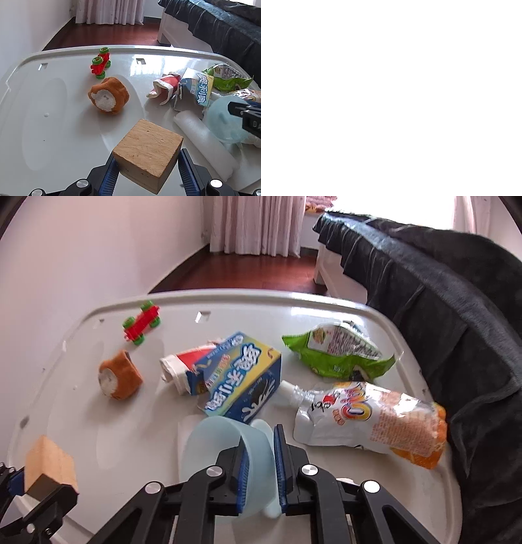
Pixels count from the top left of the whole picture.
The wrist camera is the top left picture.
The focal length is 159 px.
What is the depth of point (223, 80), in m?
0.316
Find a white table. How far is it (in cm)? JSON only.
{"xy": [51, 129], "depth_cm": 18.9}
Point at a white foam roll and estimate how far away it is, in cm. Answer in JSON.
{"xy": [203, 142], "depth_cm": 20.1}
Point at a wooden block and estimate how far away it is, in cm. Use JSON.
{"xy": [146, 152], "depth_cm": 9.7}
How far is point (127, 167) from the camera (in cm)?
9.9
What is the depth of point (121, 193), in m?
0.152
